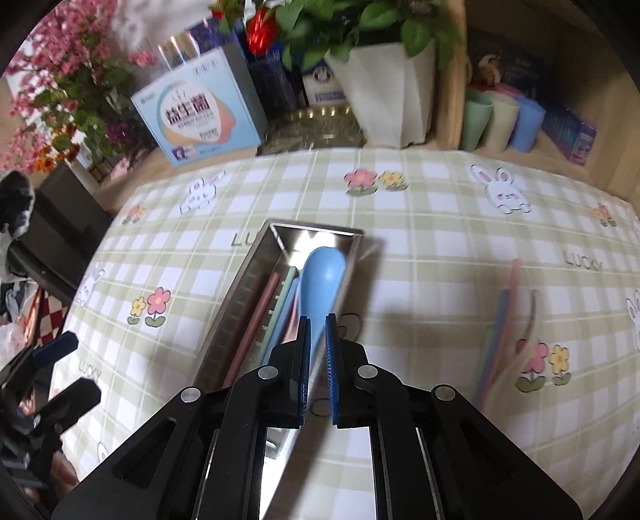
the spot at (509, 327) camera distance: 17 centimeters
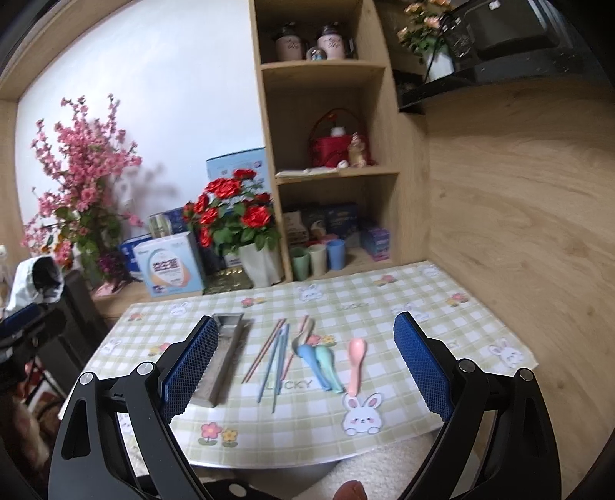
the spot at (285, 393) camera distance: 41 centimeters
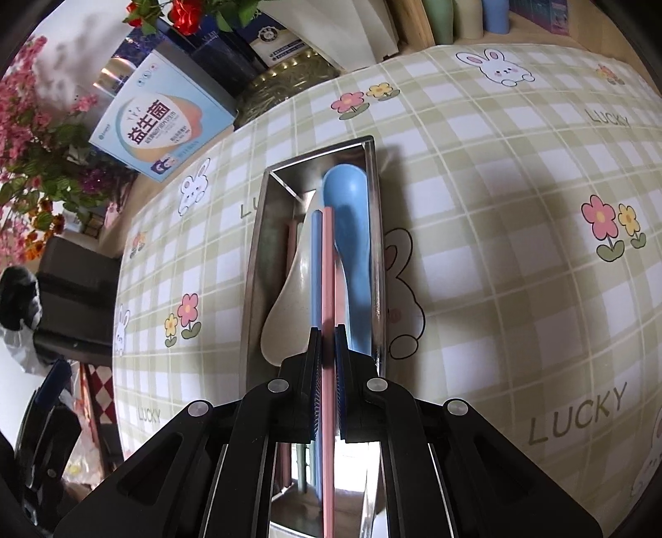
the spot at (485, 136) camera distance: 17 centimeters
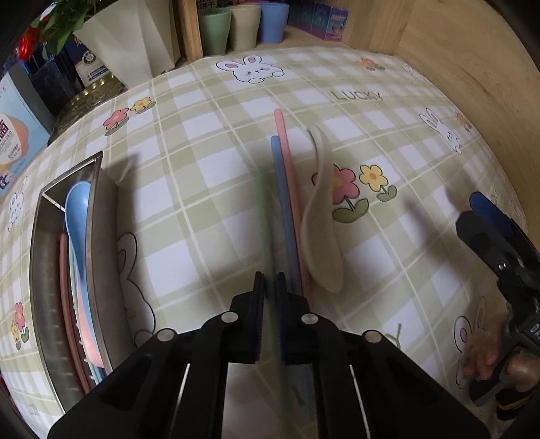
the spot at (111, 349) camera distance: 8 centimeters
